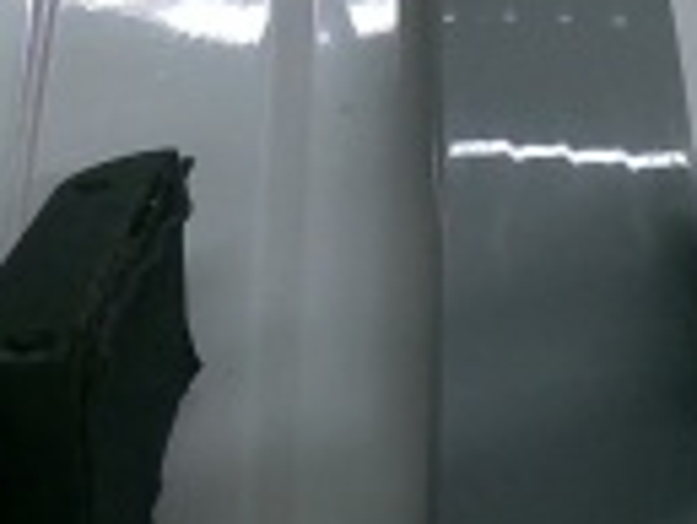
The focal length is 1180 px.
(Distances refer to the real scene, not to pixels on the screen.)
the spot at pixel [640, 229] → the spot at pixel [51, 332] length	5.1 cm
the spot at pixel [51, 332] z-depth	7.3 cm
d(the spot at pixel [494, 380], the spot at pixel [348, 326])	3.6 cm
the spot at pixel [370, 391] range from camera	12.8 cm
depth at the spot at pixel [494, 380]	9.5 cm
depth reading for the spot at pixel [29, 2]	13.1 cm
the spot at pixel [348, 326] depth from viewpoint	12.9 cm
